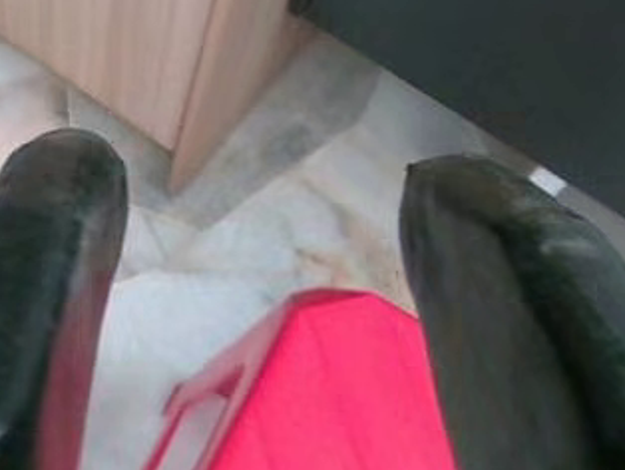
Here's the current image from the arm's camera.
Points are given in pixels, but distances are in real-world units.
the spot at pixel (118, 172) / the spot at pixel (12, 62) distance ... 80 cm
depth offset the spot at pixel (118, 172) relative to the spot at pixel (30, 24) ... -62 cm
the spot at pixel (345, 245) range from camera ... 82 cm
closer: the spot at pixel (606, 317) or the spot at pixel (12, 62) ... the spot at pixel (606, 317)
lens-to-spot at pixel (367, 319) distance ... 37 cm
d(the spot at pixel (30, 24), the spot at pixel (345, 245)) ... 37 cm
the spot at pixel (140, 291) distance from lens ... 73 cm
